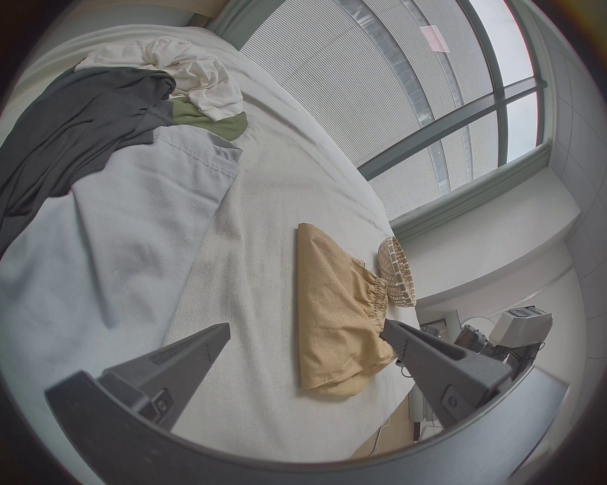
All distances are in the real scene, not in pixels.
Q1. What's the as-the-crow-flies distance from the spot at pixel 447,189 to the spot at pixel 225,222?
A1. 2104 mm

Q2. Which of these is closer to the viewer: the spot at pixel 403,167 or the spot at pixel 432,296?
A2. The spot at pixel 403,167

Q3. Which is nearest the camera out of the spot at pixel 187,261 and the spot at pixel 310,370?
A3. The spot at pixel 187,261

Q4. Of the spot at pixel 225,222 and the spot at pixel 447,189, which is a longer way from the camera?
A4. The spot at pixel 447,189

